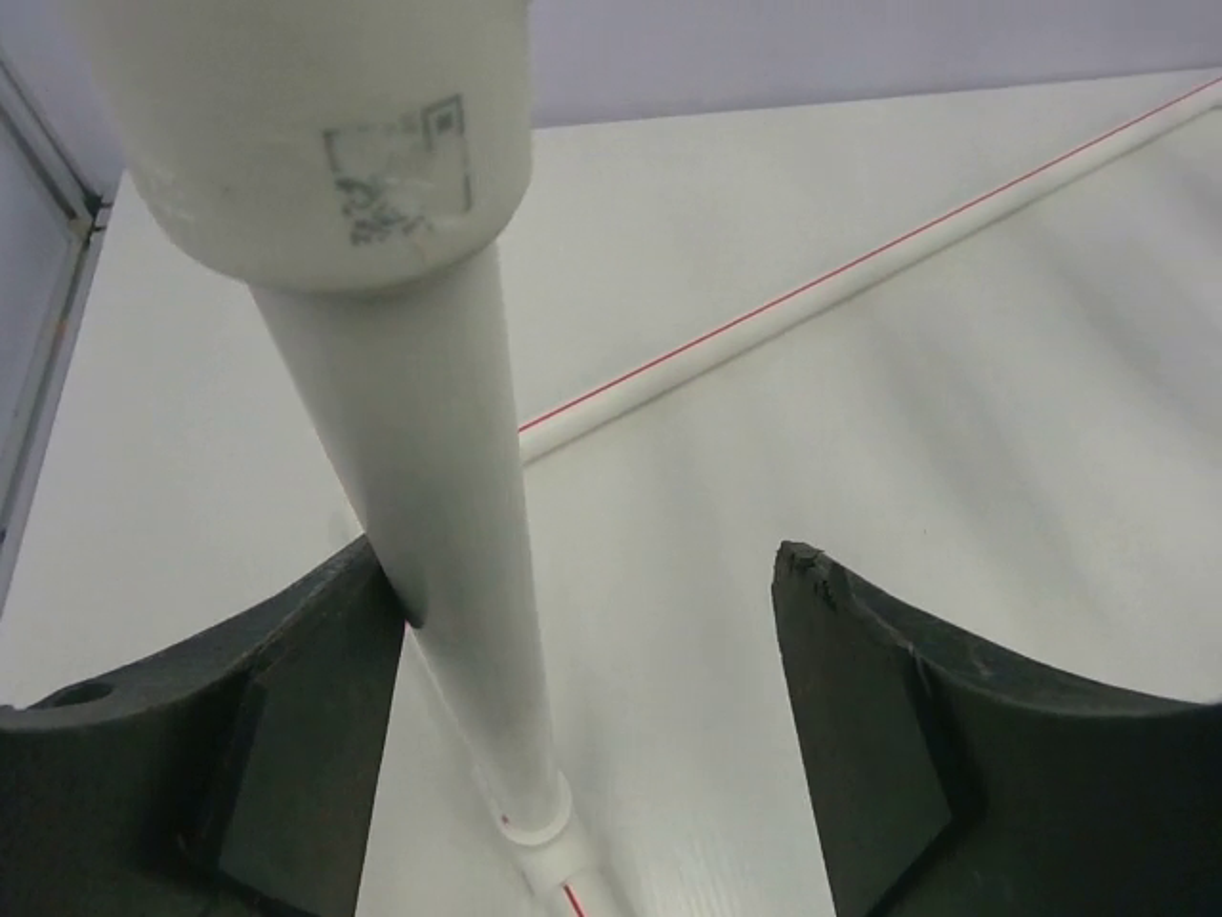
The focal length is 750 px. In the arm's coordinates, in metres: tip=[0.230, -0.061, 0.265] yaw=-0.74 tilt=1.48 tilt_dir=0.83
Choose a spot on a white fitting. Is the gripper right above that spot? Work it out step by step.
White fitting: pixel (401, 373)
Where the gripper would land: (594, 799)
Gap right in the picture ≈ -0.021 m
Gap up in the picture ≈ -0.016 m (measured parallel to the ground, though from here the point appears above the landing spot)
Picture right, in the arm's axes = (cos(yaw), sin(yaw)) = (cos(-0.74), sin(-0.74)) = (0.738, -0.674)
Picture up, in the arm's axes = (-sin(yaw), cos(yaw)) = (0.674, 0.738)
Move = gap right × picture right + gap up × picture up = -0.021 × (0.738, -0.674) + (-0.016) × (0.674, 0.738) = (-0.026, 0.002) m
New position = tip + move = (0.230, -0.061) + (-0.026, 0.002) = (0.204, -0.059) m
Length of the move = √((-0.026)² + 0.002²) = 0.026 m
Lined up (within 0.02 m)? 0.026 ≥ 0.02, so no
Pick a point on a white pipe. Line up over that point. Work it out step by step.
White pipe: pixel (732, 339)
Where the gripper would land: (594, 799)
Gap right in the picture ≈ 0.090 m
Gap up in the picture ≈ 0.283 m
Picture right, in the arm's axes = (cos(yaw), sin(yaw)) = (cos(-0.74), sin(-0.74)) = (0.738, -0.674)
Picture up, in the arm's axes = (-sin(yaw), cos(yaw)) = (0.674, 0.738)
Move = gap right × picture right + gap up × picture up = 0.090 × (0.738, -0.674) + 0.283 × (0.674, 0.738) = (0.257, 0.148) m
New position = tip + move = (0.230, -0.061) + (0.257, 0.148) = (0.487, 0.087) m
Length of the move = √(0.257² + 0.148²) = 0.297 m
Lined up to begin with (within 0.02 m)? 0.297 ≥ 0.02, so no
